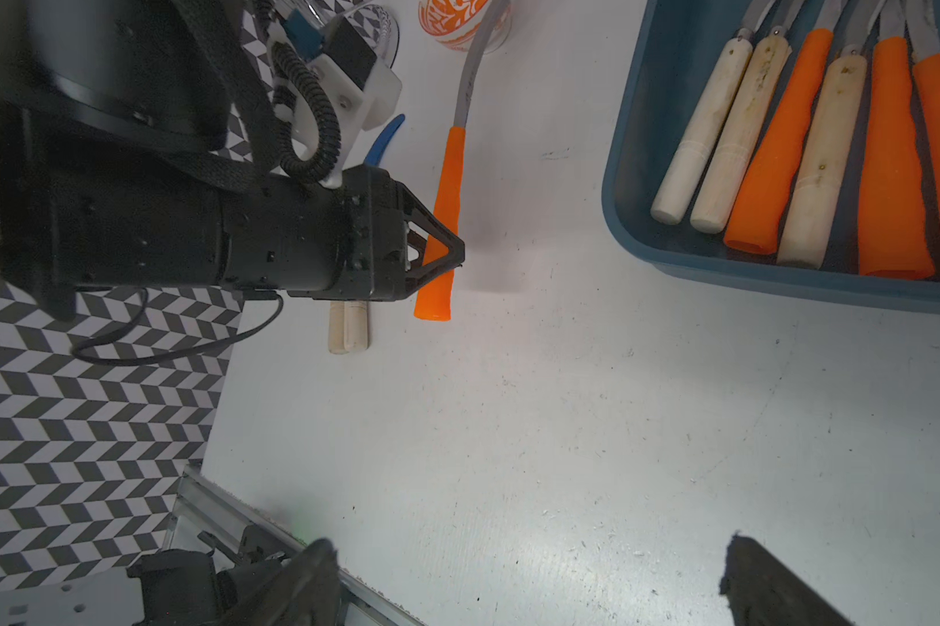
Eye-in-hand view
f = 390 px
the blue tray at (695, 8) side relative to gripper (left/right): right
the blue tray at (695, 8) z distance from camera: 30.0 cm
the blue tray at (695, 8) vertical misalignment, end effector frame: 16.2 cm up
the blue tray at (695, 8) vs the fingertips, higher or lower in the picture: higher
